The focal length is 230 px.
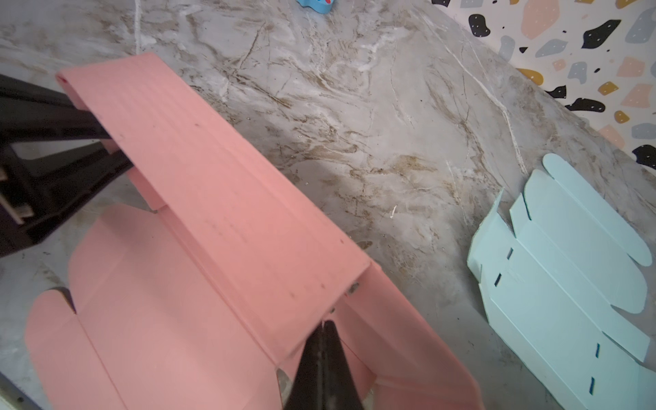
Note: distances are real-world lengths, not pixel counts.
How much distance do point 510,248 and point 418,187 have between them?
0.468 ft

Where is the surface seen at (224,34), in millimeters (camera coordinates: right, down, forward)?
(-131, -210, 307)

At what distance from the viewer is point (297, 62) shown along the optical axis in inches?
12.62

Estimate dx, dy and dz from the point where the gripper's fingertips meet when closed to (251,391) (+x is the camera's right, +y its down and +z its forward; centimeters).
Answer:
(-5.4, 8.8, 8.5)

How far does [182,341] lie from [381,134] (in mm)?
299

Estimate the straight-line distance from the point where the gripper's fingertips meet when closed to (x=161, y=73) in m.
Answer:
0.136

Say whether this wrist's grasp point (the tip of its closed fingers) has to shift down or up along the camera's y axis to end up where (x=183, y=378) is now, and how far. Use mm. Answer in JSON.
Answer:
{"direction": "down", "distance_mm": 75}

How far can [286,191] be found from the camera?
89 mm

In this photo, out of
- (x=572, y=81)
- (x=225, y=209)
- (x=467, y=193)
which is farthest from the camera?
(x=572, y=81)

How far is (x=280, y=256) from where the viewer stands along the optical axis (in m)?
0.072

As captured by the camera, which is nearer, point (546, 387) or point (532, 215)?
point (546, 387)

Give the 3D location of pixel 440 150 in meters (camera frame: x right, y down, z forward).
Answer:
(0.169, -0.069, 0.328)

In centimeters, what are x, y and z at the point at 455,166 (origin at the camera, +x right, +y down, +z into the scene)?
(18.7, -4.7, 32.4)

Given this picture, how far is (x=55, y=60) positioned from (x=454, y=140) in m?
0.496

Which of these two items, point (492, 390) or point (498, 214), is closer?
point (492, 390)

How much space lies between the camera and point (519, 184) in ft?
1.121

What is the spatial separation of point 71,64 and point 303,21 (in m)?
0.287

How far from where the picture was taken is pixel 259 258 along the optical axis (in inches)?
2.79

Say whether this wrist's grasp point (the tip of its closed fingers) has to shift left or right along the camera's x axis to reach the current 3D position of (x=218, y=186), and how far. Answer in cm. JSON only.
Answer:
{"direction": "left", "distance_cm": 3.7}

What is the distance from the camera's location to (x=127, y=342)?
178 mm

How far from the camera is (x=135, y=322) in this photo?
7.20 inches

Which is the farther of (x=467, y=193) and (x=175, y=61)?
(x=467, y=193)

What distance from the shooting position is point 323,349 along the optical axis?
76 mm

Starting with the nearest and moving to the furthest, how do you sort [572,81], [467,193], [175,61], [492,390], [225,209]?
[225,209] → [492,390] → [175,61] → [467,193] → [572,81]

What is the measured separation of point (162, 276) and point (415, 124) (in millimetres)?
344

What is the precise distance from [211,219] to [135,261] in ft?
0.580

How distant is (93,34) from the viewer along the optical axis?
0.879 ft
